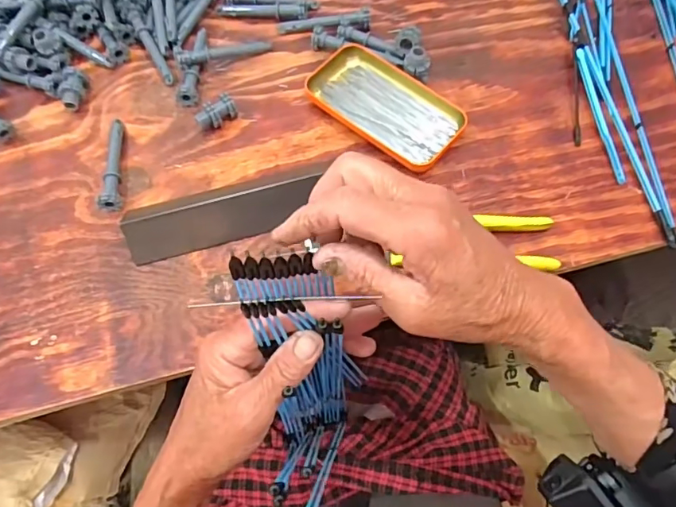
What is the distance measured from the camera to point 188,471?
30.3cm

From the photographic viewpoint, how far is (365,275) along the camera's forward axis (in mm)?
268

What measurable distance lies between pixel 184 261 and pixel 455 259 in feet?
0.85

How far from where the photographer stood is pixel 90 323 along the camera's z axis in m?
0.41

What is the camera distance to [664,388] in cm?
27.7

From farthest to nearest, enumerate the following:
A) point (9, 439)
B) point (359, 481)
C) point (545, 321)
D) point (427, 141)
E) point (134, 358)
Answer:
point (9, 439) > point (359, 481) > point (427, 141) > point (134, 358) > point (545, 321)

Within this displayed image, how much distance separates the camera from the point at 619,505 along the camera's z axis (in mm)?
290

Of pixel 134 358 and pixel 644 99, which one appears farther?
pixel 644 99

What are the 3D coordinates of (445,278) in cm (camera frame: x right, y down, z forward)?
(5.3, 1.2, 24.9)

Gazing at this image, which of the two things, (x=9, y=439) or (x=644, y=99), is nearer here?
(x=644, y=99)

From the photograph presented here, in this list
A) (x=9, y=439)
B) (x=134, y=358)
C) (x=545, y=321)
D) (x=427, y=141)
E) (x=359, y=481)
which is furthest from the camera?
(x=9, y=439)

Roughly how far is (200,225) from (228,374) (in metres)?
0.16

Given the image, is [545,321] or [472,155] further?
[472,155]

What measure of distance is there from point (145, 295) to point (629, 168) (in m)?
0.43

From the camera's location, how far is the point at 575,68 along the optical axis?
1.637ft

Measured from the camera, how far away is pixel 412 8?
544 mm

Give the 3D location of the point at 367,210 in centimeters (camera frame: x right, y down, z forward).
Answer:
(1.4, -2.1, 25.2)

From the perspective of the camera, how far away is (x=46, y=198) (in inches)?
18.10

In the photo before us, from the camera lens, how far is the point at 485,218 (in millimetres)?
432

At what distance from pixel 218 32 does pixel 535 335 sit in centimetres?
45.2

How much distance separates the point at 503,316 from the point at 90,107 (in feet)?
1.45

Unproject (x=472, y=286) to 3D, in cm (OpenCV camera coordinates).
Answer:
(6.7, 1.6, 25.3)

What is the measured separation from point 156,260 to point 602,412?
0.34 meters
